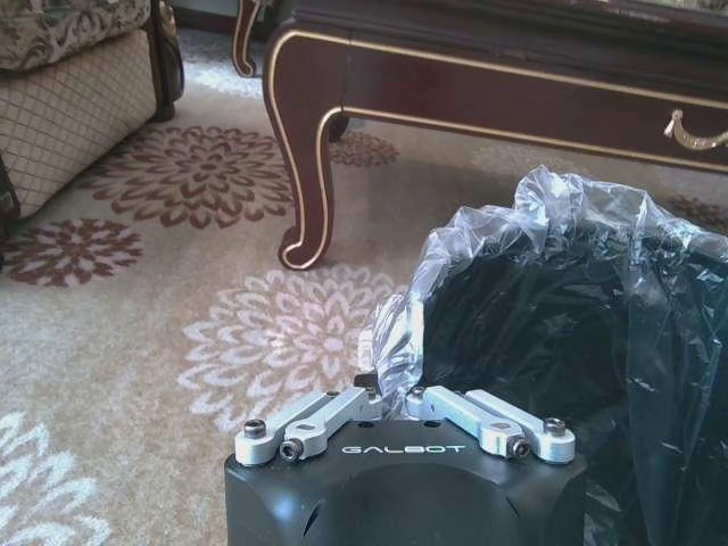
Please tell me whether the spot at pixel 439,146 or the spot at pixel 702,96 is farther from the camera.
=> The spot at pixel 439,146.
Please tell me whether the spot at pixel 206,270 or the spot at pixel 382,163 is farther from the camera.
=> The spot at pixel 382,163.
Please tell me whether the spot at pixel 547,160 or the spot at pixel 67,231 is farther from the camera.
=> The spot at pixel 547,160.
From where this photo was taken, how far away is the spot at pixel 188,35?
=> 2.28 m.
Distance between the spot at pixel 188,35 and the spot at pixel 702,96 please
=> 2.36 m.
